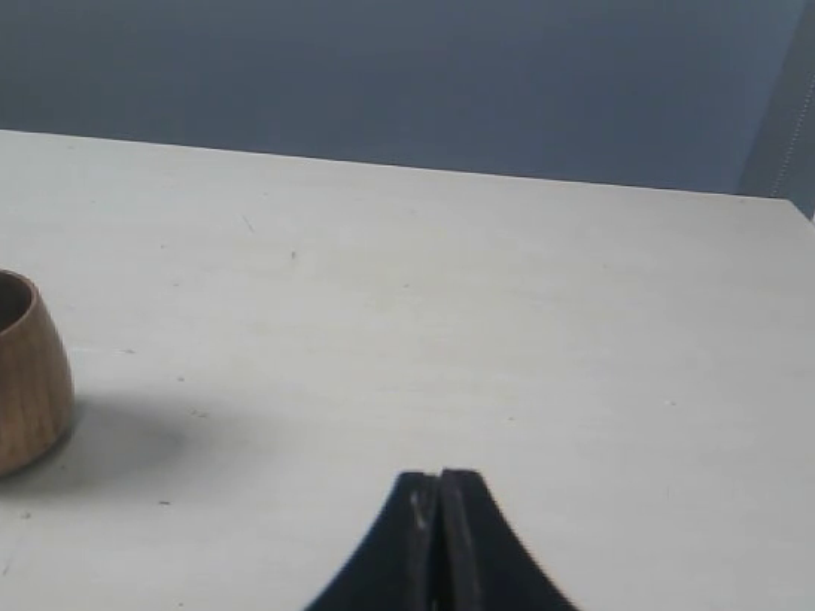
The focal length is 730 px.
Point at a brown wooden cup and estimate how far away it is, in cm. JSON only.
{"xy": [14, 374], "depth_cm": 30.1}
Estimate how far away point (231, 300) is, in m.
0.467
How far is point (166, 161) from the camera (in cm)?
62.7
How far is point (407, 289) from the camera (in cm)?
49.8
